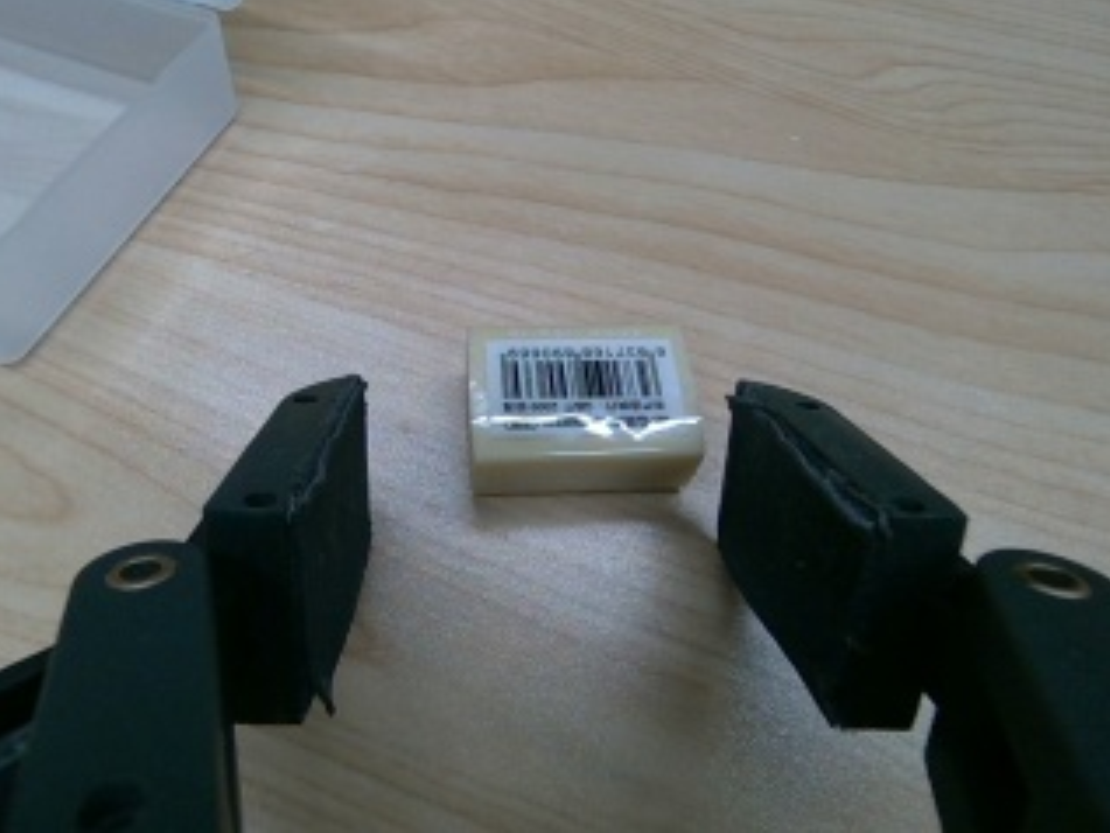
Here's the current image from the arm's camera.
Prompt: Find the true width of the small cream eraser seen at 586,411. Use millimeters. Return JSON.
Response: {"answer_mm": 30}

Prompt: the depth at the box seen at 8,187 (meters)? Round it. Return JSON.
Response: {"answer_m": 0.14}

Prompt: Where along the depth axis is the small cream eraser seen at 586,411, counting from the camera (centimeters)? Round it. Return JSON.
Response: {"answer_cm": 11}

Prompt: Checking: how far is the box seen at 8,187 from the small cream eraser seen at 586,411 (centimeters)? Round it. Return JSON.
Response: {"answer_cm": 12}

